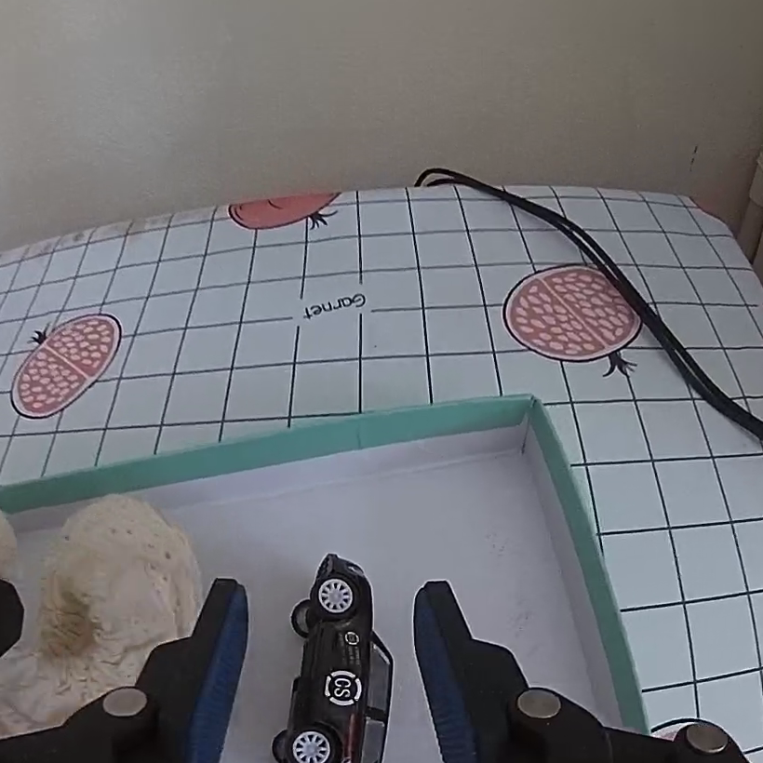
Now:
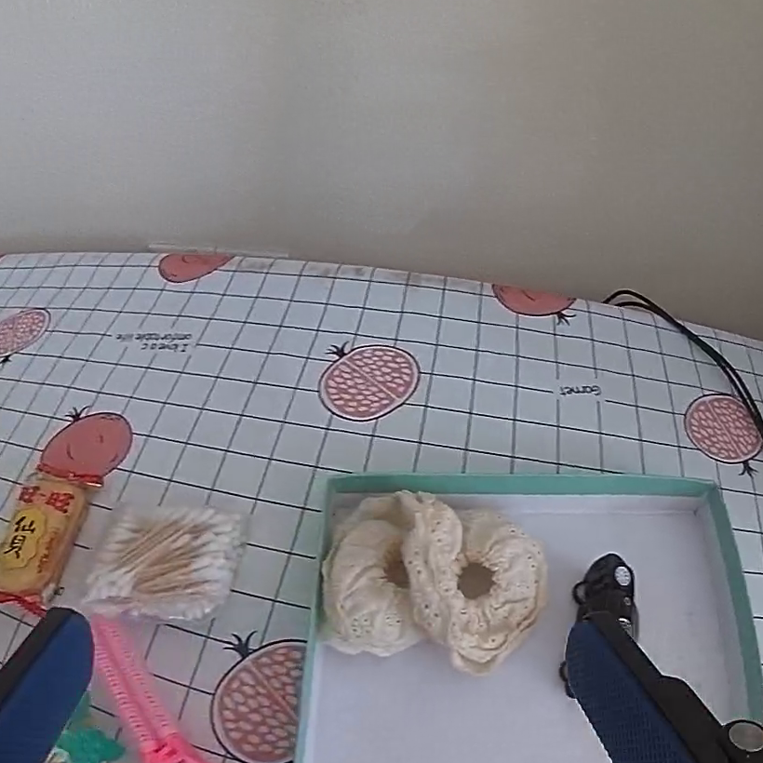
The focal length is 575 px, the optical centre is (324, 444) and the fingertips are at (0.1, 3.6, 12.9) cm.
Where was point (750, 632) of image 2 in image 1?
[616, 634]
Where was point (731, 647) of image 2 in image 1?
[596, 661]
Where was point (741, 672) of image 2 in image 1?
[612, 699]
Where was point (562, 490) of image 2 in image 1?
[295, 454]
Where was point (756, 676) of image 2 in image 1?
[636, 704]
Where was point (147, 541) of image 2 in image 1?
out of view
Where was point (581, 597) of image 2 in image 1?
[303, 628]
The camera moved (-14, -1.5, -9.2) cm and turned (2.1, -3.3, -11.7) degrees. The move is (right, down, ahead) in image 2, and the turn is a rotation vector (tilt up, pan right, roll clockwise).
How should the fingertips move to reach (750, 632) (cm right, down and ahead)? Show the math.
Match in image 1: (616, 634)
Lens distortion: too large to triangulate
Depth by eye ≈ 22.1 cm
Right of the camera ≈ 21.7 cm
Down from the camera ≈ 9.6 cm
Offset = (right, down, depth) - fingertips = (21.7, 9.6, 22.1) - (0.1, 3.6, 12.9) = (21.6, 6.0, 9.2) cm
Between the fingers? no
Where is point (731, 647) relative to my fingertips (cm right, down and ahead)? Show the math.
Match in image 1: (596, 661)
Lens distortion: too large to triangulate
Depth by eye ≈ 23.3 cm
Right of the camera ≈ 21.5 cm
Down from the camera ≈ 10.7 cm
Offset = (right, down, depth) - fingertips = (21.5, 10.7, 23.3) - (0.1, 3.6, 12.9) = (21.4, 7.1, 10.4) cm
Between the fingers? no
